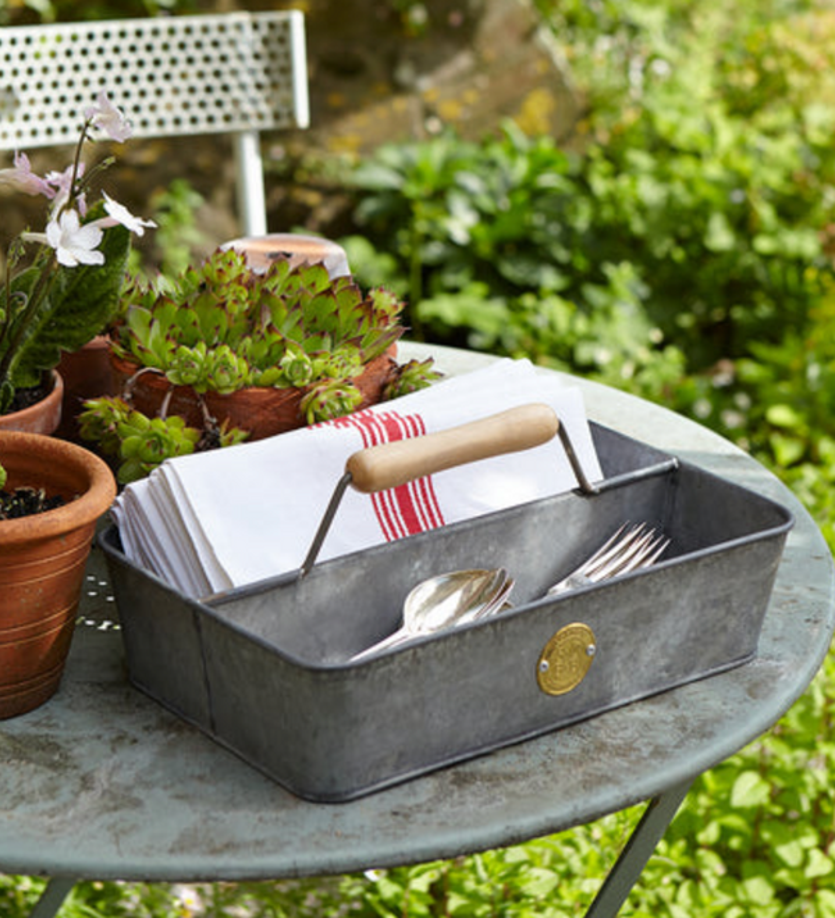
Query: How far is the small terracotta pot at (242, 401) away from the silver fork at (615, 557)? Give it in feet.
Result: 0.8
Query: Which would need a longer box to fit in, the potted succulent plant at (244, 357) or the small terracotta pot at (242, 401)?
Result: potted succulent plant
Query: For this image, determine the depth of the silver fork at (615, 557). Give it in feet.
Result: 4.1
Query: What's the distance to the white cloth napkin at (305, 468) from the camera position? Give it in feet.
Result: 4.0
